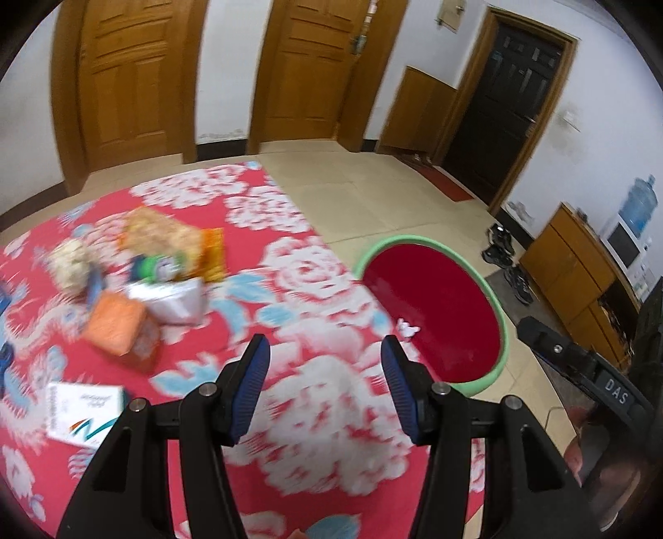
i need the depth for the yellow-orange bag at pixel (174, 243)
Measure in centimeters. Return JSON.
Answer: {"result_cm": 18.7}
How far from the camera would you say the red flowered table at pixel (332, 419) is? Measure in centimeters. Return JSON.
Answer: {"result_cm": 16.8}
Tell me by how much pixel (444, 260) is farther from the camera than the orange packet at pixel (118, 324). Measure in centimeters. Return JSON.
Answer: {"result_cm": 25.8}
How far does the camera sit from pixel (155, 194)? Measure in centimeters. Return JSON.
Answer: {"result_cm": 29.2}
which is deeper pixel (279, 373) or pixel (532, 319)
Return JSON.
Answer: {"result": "pixel (279, 373)"}
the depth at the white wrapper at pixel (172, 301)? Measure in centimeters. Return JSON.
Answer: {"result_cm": 17.1}
